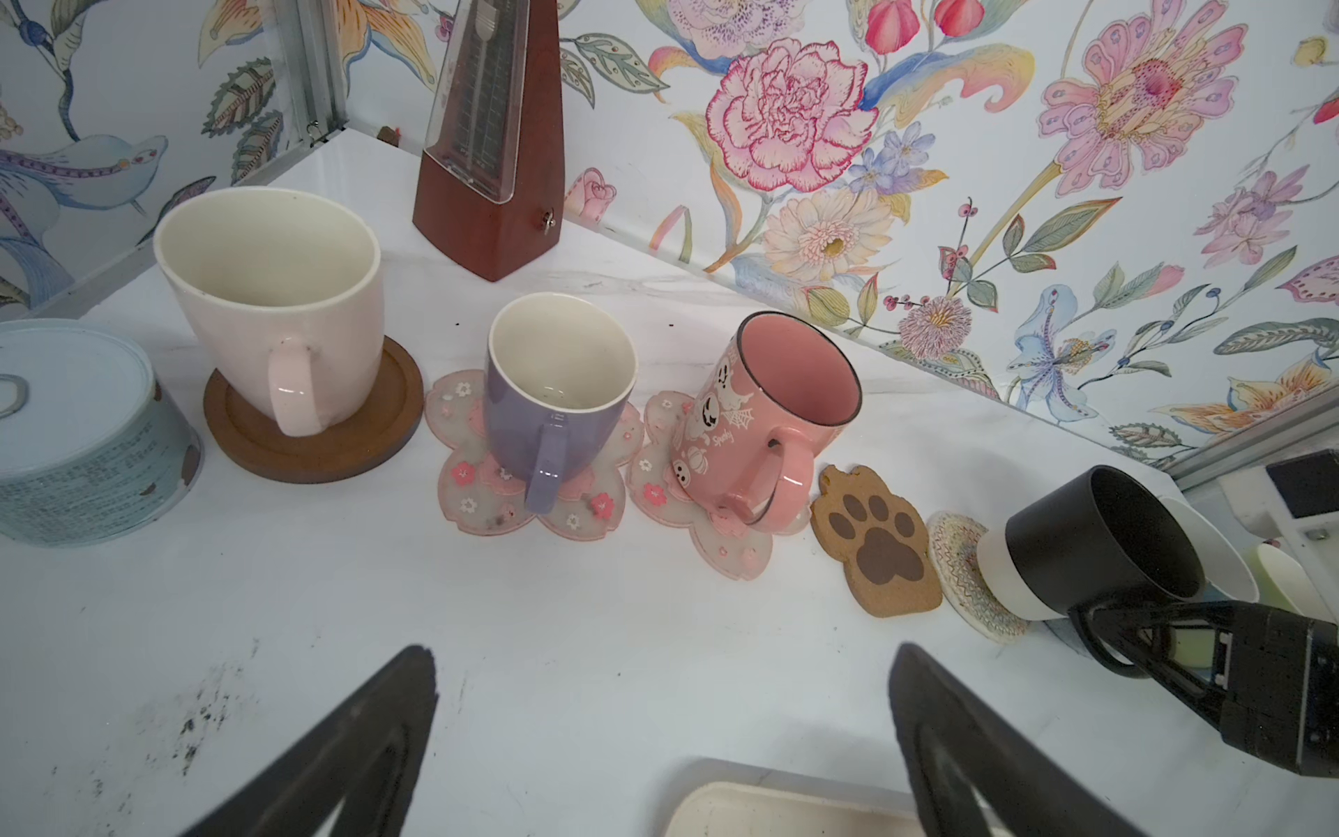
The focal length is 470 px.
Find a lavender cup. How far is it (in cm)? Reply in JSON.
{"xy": [527, 411], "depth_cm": 24.7}
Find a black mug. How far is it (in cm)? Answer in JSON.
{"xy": [1095, 547], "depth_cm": 30.9}
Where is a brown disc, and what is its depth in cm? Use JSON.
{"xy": [337, 455], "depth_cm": 26.9}
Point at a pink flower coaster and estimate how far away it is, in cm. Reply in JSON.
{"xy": [481, 495], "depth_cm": 29.5}
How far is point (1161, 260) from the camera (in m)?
0.515
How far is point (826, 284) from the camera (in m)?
0.574
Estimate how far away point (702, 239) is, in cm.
55.1
